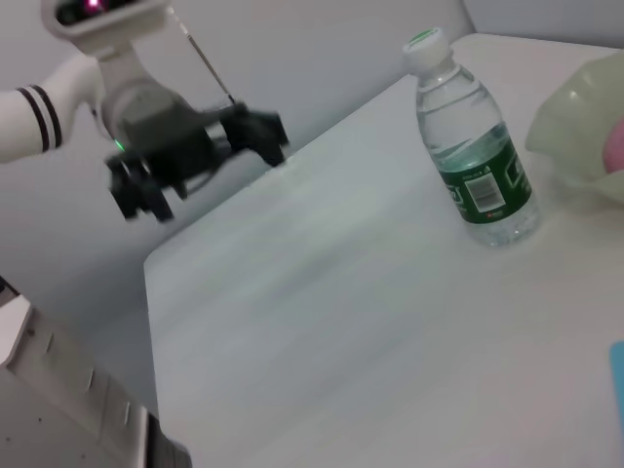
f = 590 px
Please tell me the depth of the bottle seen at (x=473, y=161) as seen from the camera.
Approximately 17.3 inches.
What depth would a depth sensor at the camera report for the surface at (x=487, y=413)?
Roughly 14.6 inches.
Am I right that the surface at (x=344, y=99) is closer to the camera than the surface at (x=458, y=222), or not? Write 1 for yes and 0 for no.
0
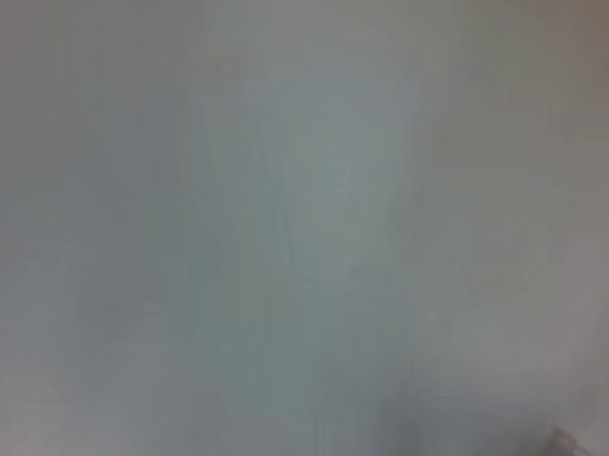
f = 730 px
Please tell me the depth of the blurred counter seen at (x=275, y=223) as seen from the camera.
Approximately 7.7 inches.
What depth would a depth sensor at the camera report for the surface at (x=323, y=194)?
Roughly 7.6 inches.
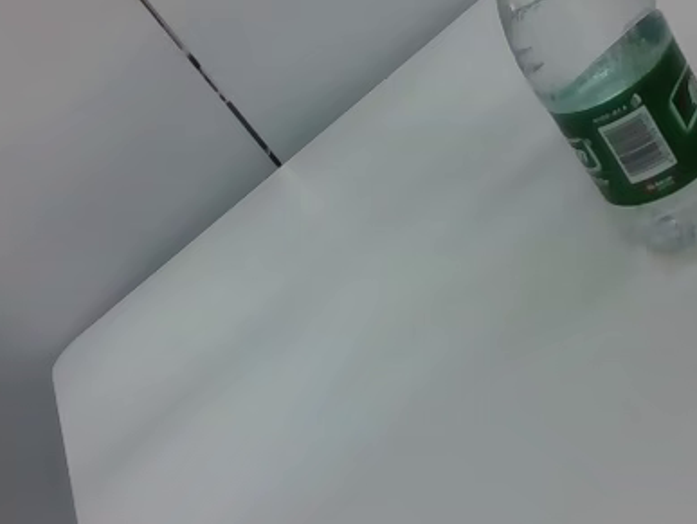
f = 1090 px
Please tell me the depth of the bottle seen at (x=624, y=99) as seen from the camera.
Approximately 17.2 inches.
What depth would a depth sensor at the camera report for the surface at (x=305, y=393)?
Roughly 23.6 inches.
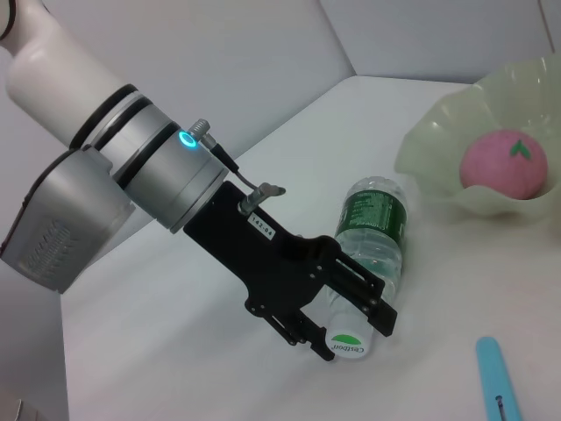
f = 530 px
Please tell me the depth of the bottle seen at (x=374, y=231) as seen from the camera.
Approximately 16.9 inches.
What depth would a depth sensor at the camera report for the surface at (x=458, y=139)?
Roughly 20.9 inches.
